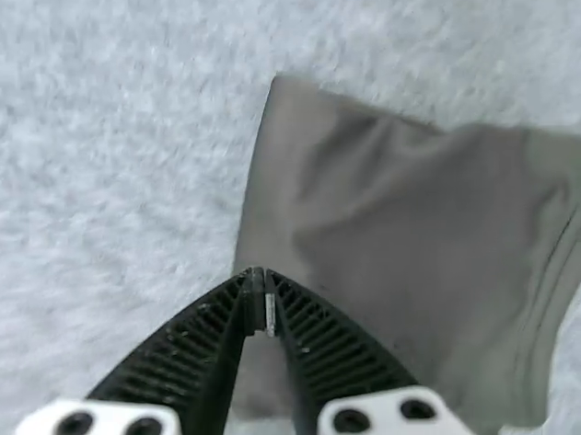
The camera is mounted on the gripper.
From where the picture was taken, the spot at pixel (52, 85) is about eighteen centimetres away.
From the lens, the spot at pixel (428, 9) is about twenty centimetres away.
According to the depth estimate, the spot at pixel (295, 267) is twenty centimetres from the camera.
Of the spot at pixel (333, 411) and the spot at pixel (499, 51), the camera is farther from the spot at pixel (499, 51).
